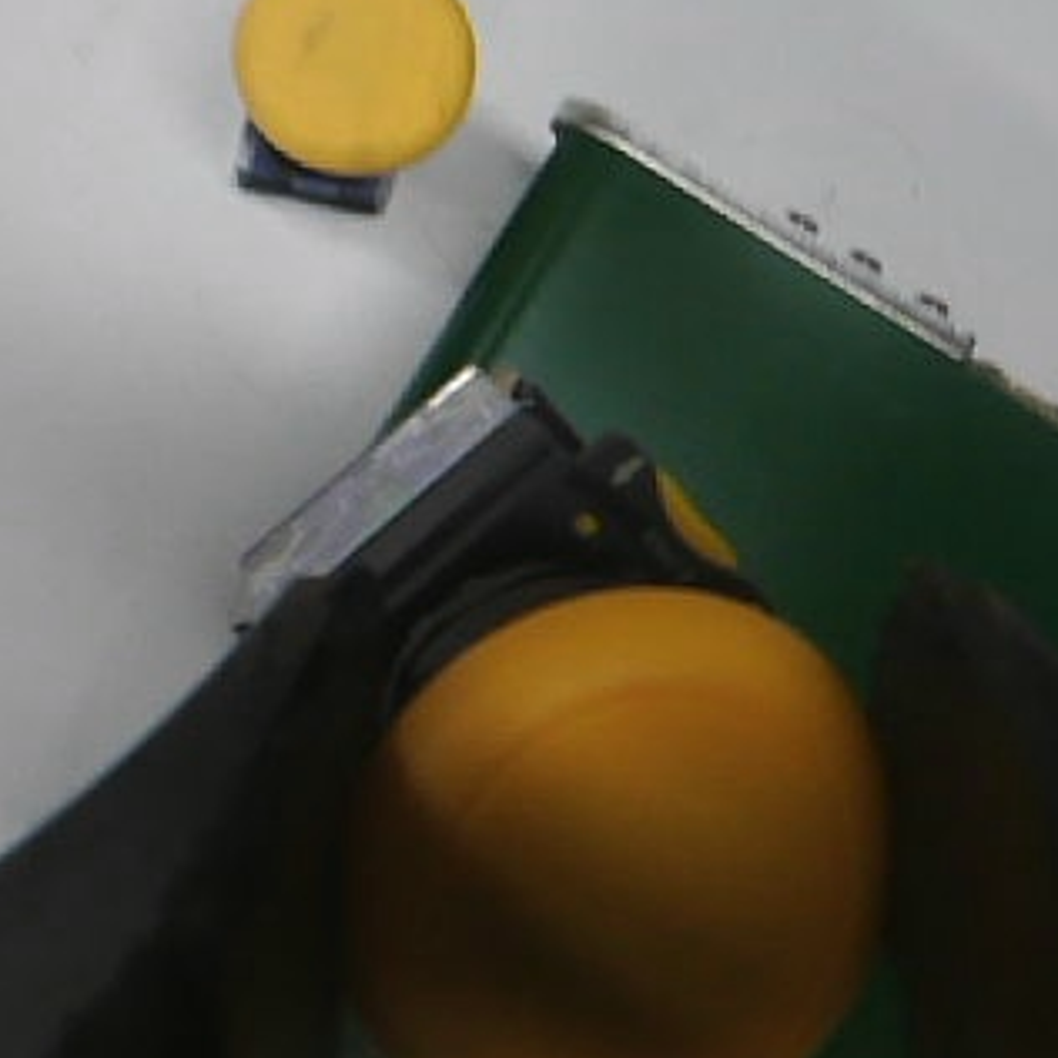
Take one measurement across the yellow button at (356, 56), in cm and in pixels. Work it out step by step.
Actual size ≈ 3.8 cm
Endpoints: (236, 56), (477, 56)
Size in the image = 477 − 236 = 241 px
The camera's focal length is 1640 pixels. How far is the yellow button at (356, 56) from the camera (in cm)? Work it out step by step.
Distance = focal length × actual size / size in the image = 1640 × 3.8 / 241 = 25.9 cm
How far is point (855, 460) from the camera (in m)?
0.280
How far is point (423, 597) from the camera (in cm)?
14.0
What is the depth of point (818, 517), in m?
0.278
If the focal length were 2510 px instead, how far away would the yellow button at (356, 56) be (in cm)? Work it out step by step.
Distance = focal length × actual size / size in the image = 2510 × 3.8 / 241 = 39.6 cm
